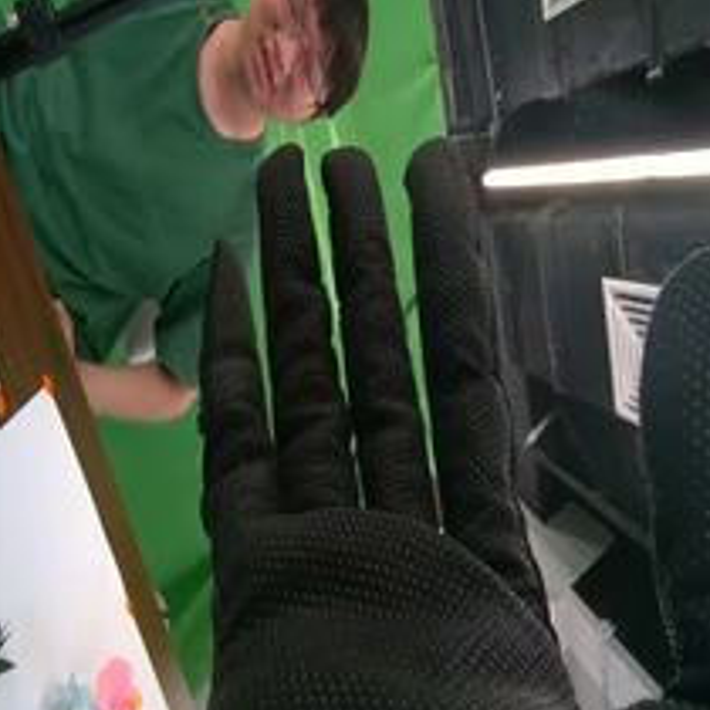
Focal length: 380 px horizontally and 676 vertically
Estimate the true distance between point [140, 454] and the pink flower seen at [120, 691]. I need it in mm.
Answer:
roughly 1043 millimetres
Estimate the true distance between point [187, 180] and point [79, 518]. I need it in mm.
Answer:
roughly 444 millimetres
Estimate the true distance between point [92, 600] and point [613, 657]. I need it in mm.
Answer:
roughly 2924 millimetres
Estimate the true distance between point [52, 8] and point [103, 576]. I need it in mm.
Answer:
roughly 326 millimetres
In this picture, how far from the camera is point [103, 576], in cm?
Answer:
37.8 centimetres, roughly.
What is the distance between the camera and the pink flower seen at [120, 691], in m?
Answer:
About 0.339 metres.
